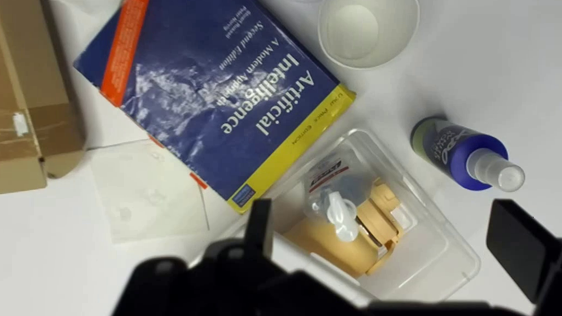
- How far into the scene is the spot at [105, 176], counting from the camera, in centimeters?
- 51 cm
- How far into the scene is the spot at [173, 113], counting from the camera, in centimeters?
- 44 cm
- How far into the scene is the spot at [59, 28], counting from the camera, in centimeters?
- 46 cm
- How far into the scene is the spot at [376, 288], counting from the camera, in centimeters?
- 47 cm
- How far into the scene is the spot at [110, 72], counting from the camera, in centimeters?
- 43 cm
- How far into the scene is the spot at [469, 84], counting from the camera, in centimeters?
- 45 cm
